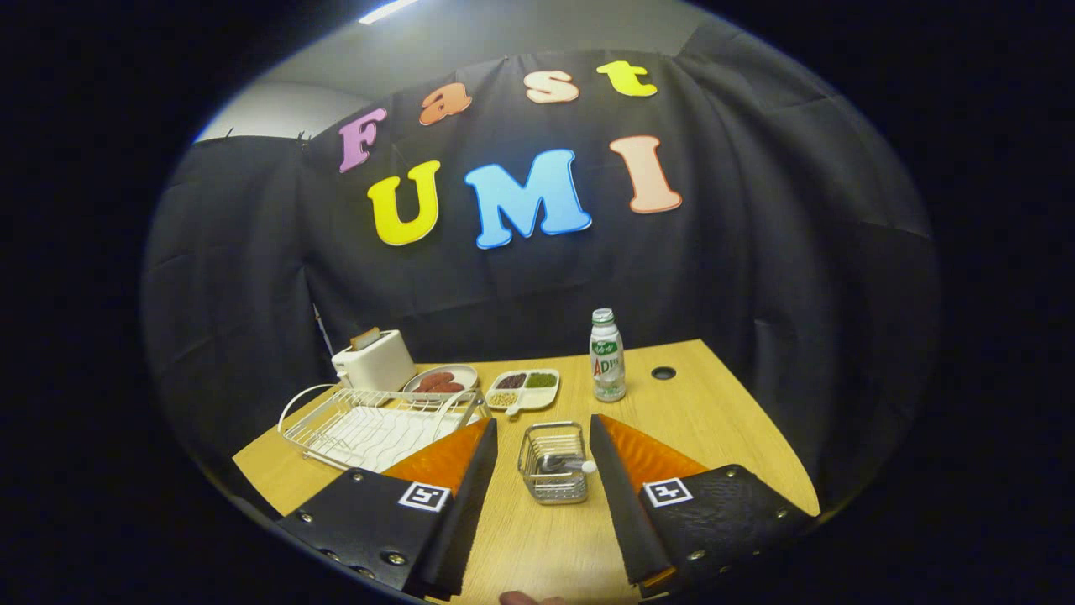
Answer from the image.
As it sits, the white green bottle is 19.3 cm tall.
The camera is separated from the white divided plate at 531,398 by 53.3 cm.
